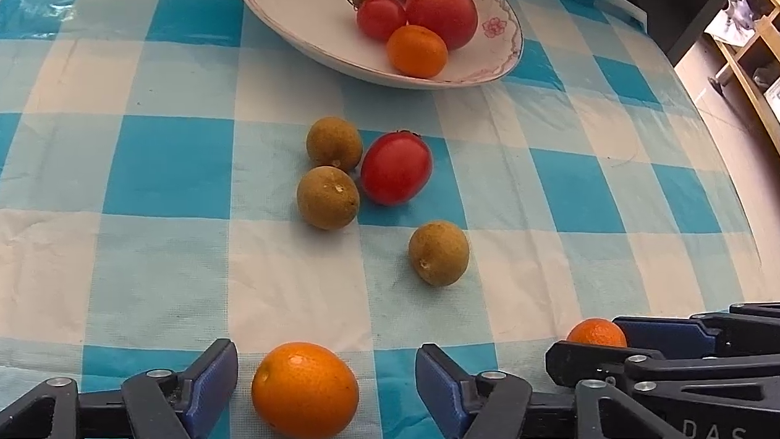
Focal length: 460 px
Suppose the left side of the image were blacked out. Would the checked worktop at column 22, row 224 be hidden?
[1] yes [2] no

[1] yes

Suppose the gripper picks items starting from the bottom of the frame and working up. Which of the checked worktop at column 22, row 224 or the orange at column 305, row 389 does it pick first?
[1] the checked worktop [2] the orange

[2] the orange

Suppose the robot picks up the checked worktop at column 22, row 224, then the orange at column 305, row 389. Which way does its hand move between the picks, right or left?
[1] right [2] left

[1] right

